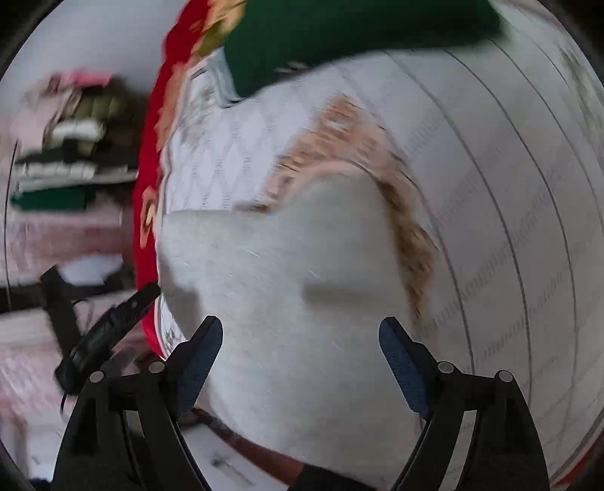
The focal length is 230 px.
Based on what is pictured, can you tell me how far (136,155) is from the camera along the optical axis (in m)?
1.11

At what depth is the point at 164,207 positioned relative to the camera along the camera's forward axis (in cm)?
46.2

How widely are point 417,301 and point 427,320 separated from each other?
0.75 inches

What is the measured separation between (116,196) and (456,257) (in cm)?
172.8

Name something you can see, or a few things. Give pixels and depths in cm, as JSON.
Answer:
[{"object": "bed", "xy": [415, 104], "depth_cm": 14.2}]

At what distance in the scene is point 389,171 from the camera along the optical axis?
0.555 feet

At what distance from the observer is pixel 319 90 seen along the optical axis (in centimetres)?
19.2

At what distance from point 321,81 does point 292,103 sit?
41 millimetres

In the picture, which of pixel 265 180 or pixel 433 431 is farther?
pixel 265 180

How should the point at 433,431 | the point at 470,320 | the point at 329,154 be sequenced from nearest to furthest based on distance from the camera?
the point at 433,431 → the point at 470,320 → the point at 329,154

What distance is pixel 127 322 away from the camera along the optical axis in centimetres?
26.0

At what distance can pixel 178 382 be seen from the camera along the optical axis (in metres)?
0.06

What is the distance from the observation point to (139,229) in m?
0.58

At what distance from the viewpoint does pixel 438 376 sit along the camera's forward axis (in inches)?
2.44

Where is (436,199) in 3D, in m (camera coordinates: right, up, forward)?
(0.105, 0.043, 0.151)

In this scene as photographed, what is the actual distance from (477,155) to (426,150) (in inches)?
1.66

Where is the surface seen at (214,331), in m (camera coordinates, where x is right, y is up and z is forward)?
(-0.040, -0.035, 0.100)

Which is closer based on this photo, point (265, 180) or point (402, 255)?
point (402, 255)
